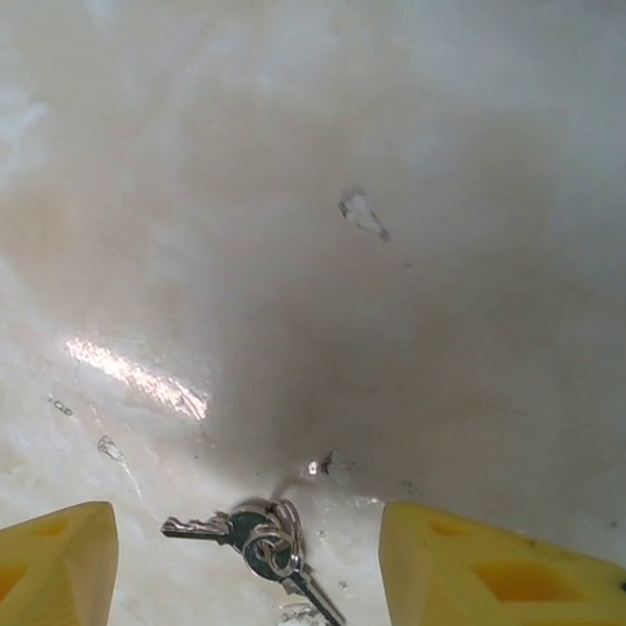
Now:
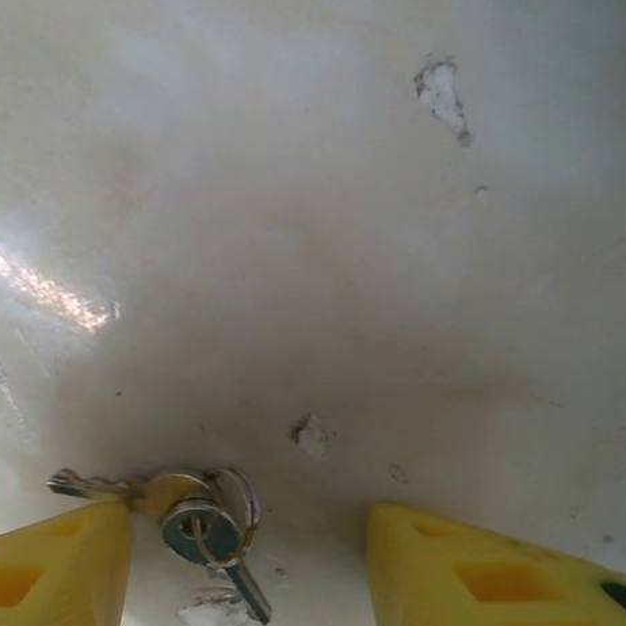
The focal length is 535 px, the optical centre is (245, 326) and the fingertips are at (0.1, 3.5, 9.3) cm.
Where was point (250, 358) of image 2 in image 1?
[278, 416]
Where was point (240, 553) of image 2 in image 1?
[295, 564]
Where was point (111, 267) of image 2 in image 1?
[176, 370]
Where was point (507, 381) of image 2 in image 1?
[475, 400]
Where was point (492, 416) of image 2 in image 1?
[472, 430]
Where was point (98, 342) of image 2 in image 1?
[177, 422]
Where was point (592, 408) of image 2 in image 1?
[553, 411]
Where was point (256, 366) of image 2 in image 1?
[284, 421]
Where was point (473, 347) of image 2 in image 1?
[439, 379]
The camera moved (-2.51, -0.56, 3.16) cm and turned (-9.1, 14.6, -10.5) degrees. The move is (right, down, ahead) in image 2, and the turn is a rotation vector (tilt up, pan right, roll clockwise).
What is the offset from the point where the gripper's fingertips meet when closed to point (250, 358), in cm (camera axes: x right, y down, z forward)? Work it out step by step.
Match in image 1: (278, 416)
Lens distortion: small
With the camera's turn undone = (278, 416) rotated by (9.1, -14.6, 10.5) degrees = (132, 323)
Disparity in x = 132 - 250 = -118 px
Pixels from centre = 132 - 245 = -113 px
Depth = (focal length × move right - pixels from centre × move ahead) / disparity = (535 × (-2.51) - (-113) × 3.16) / (-118) = (-1342.85 - (-357.08)) / (-118) = -985.77 / (-118) = 8.4 cm
Right of the camera = (x - centre x) × depth / focal length = (250 - 245) × 8.4 / 535 = 0.1 cm
Down from the camera = (y - centre y) × depth / focal length = (358 - 326) × 8.4 / 535 = 0.5 cm
Offset = (right, down, depth) - fingertips = (0.1, 0.5, 8.4) - (0.1, 3.5, 9.3) = (0.0, -3.0, -0.9) cm
Would the fingertips close on that exact spot? no
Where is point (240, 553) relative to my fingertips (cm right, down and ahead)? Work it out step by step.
Match in image 1: (295, 564)
Lens distortion: small
With the camera's turn undone = (295, 564) rotated by (9.1, -14.6, 10.5) degrees = (124, 464)
Disparity in x = 124 - 240 = -116 px
Pixels from centre = 124 - 245 = -121 px
Depth = (focal length × move right - pixels from centre × move ahead) / disparity = (535 × (-2.51) - (-121) × 3.16) / (-116) = (-1342.85 - (-382.36)) / (-116) = -960.49 / (-116) = 8.3 cm
Right of the camera = (x - centre x) × depth / focal length = (240 - 245) × 8.3 / 535 = -0.1 cm
Down from the camera = (y - centre y) × depth / focal length = (553 - 326) × 8.3 / 535 = 3.5 cm
Offset = (right, down, depth) - fingertips = (-0.1, 3.5, 8.3) - (0.1, 3.5, 9.3) = (-0.2, 0.0, -1.0) cm
Would the fingertips close on that exact spot? yes
